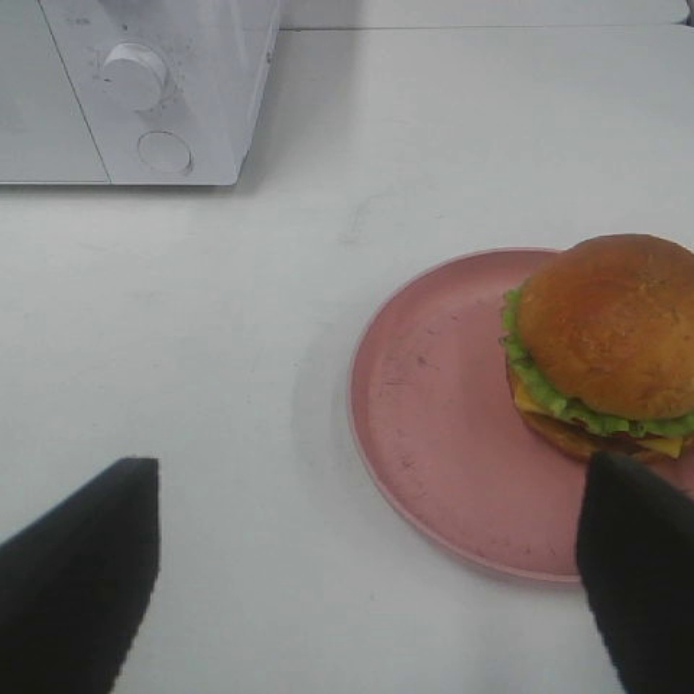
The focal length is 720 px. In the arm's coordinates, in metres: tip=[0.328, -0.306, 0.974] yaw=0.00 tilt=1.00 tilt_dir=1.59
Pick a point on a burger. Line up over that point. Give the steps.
Burger: pixel (626, 346)
Where the gripper would land: below the image
Error right in the image ~ 0.113 m
Error up in the image ~ 0.134 m
Image right, in the arm's axes = (cos(yaw), sin(yaw)) = (cos(0.00), sin(0.00)) = (1.000, 0.000)
Image up, in the arm's axes = (-sin(yaw), cos(yaw)) = (0.000, 1.000)
Move = error right * image right + error up * image up = 0.113 * (1.000, 0.000) + 0.134 * (0.000, 1.000) = (0.113, 0.134) m
New position = tip + move = (0.328, -0.306) + (0.113, 0.134) = (0.441, -0.172) m
Distance to move = sqrt(0.113**2 + 0.134**2) = 0.175 m
Lined up before moving (within 0.02 m)? 0.175 >= 0.02, so no
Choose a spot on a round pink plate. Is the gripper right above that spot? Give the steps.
Round pink plate: pixel (443, 420)
Where the gripper would land: below the image
Error right in the image ~ 0.038 m
Error up in the image ~ 0.146 m
Image right, in the arm's axes = (cos(yaw), sin(yaw)) = (cos(0.00), sin(0.00)) = (1.000, 0.000)
Image up, in the arm's axes = (-sin(yaw), cos(yaw)) = (0.000, 1.000)
Move = error right * image right + error up * image up = 0.038 * (1.000, 0.000) + 0.146 * (0.000, 1.000) = (0.038, 0.146) m
New position = tip + move = (0.328, -0.306) + (0.038, 0.146) = (0.366, -0.160) m
Distance to move = sqrt(0.038**2 + 0.146**2) = 0.151 m
Lined up (within 0.02 m)? 0.151 >= 0.02, so no
